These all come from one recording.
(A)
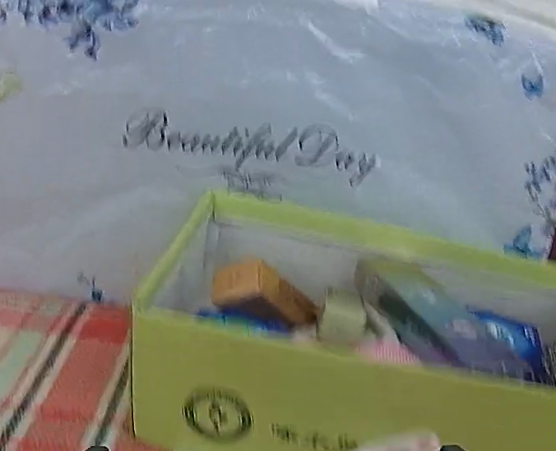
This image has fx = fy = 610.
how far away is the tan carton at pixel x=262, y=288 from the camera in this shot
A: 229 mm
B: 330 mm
B
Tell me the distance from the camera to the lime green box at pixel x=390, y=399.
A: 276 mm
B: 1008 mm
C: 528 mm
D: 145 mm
A
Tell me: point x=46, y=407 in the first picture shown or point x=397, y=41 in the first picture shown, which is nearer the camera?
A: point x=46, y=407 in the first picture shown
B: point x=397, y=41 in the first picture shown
A
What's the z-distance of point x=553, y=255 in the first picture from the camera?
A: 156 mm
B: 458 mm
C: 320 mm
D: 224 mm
B
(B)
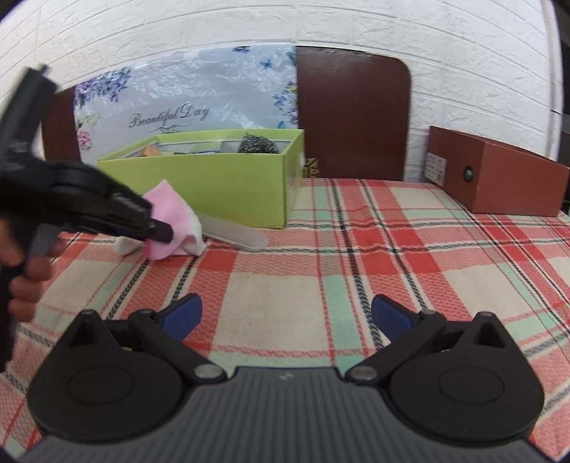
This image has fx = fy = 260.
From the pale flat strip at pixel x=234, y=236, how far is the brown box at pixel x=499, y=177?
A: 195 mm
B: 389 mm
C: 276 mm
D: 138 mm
B
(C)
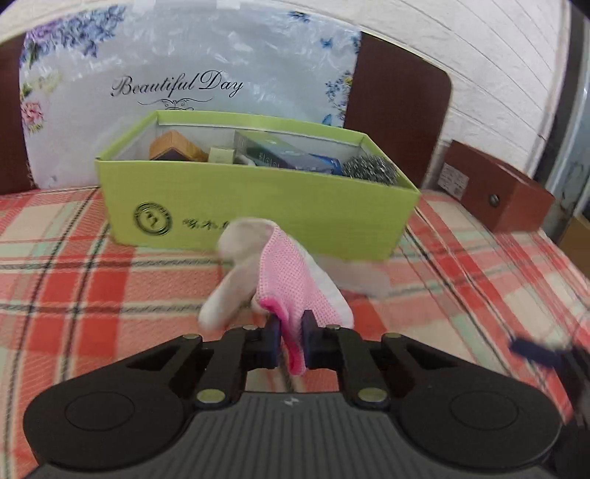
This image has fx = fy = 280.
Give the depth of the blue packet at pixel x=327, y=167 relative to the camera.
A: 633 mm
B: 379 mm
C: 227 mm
C
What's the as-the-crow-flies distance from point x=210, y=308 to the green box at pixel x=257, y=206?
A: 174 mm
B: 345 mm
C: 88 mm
C
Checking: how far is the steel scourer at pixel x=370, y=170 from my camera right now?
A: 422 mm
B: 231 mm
B
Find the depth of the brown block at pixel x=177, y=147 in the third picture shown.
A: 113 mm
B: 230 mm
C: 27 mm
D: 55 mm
B
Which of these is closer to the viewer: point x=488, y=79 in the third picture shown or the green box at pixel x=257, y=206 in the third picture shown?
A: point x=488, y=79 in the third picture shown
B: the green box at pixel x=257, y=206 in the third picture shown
B
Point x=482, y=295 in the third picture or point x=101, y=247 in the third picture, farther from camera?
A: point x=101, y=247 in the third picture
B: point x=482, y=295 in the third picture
B
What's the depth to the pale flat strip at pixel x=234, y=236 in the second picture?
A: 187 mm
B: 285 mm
B
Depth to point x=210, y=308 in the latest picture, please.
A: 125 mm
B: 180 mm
B
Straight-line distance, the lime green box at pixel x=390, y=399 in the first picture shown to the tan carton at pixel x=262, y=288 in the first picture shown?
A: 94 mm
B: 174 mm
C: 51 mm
A
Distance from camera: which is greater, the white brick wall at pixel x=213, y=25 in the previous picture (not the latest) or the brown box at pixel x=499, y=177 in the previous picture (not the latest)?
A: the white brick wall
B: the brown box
A
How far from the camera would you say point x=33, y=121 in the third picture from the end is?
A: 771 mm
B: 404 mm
B
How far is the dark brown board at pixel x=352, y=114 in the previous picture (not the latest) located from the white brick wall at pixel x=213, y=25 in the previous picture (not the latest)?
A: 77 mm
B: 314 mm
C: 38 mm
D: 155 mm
B
